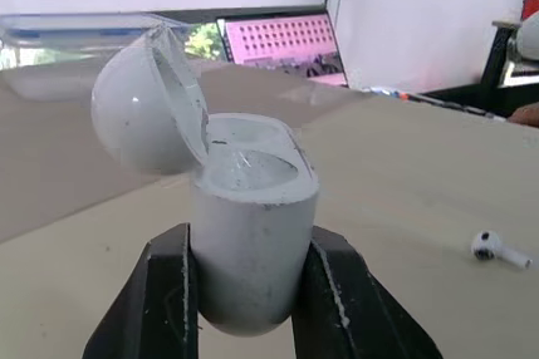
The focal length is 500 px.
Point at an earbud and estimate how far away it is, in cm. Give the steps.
Location: (486, 245)
Edges: (473, 243), (521, 252)
Span in pixels = √((521 - 473)² + (252 - 243)²) = 49 px
True span ≈ 2.7 cm
Distance from the camera = focal length · true span / span in pixels = 500 · 2.7 / 49 = 27.6 cm
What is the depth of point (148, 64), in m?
0.068
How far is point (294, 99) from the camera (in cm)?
56.6
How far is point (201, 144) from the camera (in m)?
0.076
